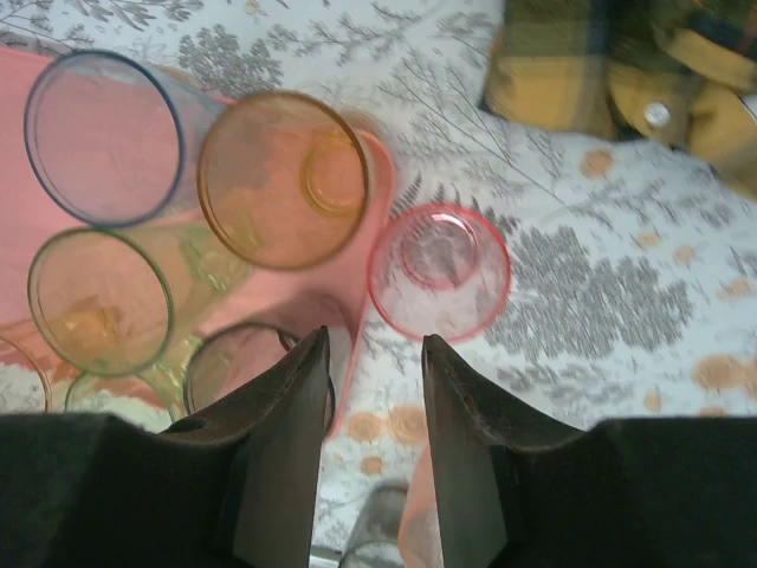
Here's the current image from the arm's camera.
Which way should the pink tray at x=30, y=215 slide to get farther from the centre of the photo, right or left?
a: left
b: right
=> a
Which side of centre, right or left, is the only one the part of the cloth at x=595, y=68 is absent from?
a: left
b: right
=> a
